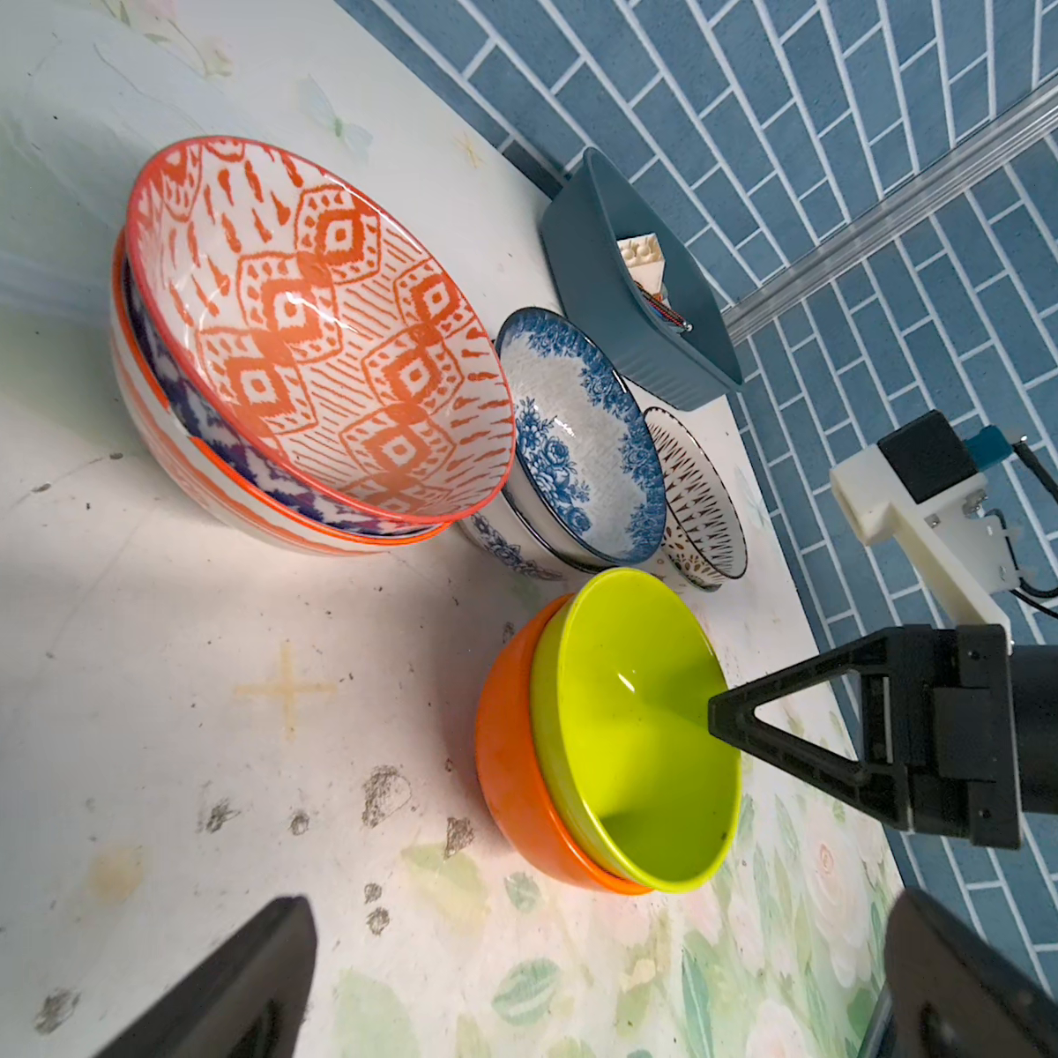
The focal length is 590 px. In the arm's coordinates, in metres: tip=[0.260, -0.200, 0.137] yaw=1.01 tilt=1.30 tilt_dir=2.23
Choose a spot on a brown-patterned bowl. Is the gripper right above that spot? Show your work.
Brown-patterned bowl: pixel (698, 499)
Where the gripper would land: (227, 964)
Offset right in the image ≈ 0.192 m
Offset up in the image ≈ 0.266 m
Image right, in the arm's axes = (cos(yaw), sin(yaw)) = (cos(1.01), sin(1.01)) = (0.532, 0.847)
Image up, in the arm's axes = (-sin(yaw), cos(yaw)) = (-0.847, 0.532)
Move = offset right * image right + offset up * image up = 0.192 * (0.532, 0.847) + 0.266 * (-0.847, 0.532) = (-0.123, 0.304) m
Target = tip + move = (0.260, -0.200) + (-0.123, 0.304) = (0.137, 0.104) m
Length of the move = sqrt((-0.123)^2 + 0.304^2) = 0.328 m
Lined up (within 0.02 m)? 0.328 >= 0.02, so no
